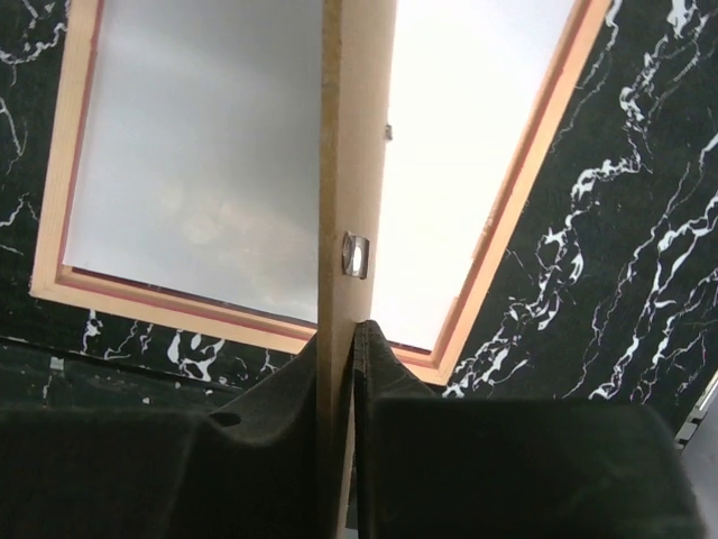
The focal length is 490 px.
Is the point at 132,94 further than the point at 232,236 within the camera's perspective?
No

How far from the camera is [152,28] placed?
31.6 cm

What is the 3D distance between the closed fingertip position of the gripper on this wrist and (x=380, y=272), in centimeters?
25.0

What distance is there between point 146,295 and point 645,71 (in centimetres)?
42.8

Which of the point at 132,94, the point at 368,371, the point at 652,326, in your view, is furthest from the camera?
the point at 652,326

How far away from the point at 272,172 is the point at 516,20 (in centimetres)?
21.0

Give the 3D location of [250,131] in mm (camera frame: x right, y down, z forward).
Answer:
(-77, -98, 348)

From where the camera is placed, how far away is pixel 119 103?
327 millimetres

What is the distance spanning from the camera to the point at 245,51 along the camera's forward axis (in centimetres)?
33.1

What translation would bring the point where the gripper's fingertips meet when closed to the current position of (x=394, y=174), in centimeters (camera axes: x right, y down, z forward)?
(3.1, -9.1, 22.2)

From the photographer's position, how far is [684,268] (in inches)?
17.67

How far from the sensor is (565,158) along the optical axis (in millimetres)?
394

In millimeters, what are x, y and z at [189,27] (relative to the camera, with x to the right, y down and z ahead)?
(-111, -158, 320)

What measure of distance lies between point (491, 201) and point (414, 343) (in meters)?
0.137

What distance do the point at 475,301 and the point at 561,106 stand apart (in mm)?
166

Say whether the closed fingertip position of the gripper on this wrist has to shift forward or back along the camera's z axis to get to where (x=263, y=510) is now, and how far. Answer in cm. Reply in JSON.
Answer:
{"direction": "back", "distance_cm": 9.1}

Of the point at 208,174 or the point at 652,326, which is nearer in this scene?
the point at 208,174

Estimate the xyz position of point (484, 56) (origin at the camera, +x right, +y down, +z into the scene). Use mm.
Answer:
(92, -157, 356)

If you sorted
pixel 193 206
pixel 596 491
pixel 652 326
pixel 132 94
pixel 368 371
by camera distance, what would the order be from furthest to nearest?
pixel 652 326, pixel 193 206, pixel 132 94, pixel 368 371, pixel 596 491

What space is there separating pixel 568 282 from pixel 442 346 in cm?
12.9

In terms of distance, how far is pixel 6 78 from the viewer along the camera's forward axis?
1.050 ft

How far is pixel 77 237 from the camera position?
1.152 ft

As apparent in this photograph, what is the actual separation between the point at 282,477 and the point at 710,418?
0.627 meters

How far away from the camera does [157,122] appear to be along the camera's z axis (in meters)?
0.336

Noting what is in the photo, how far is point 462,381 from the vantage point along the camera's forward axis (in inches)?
17.88

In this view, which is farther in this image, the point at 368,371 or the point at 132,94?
the point at 132,94

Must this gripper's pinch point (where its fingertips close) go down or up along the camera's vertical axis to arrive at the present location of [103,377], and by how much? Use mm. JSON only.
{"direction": "down", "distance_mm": 70}
